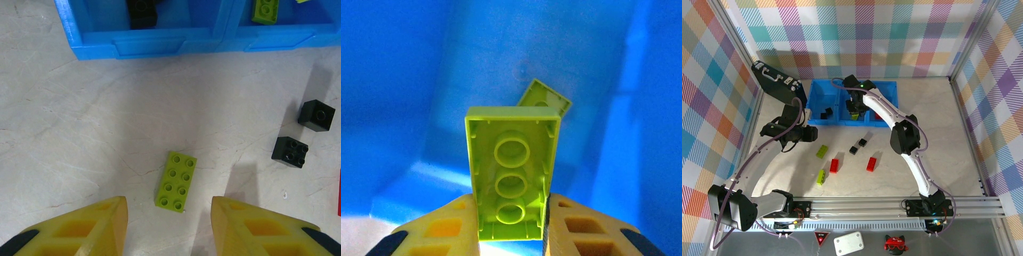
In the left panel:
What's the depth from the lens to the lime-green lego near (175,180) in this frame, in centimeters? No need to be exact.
23
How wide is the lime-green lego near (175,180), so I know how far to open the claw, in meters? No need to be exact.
0.03
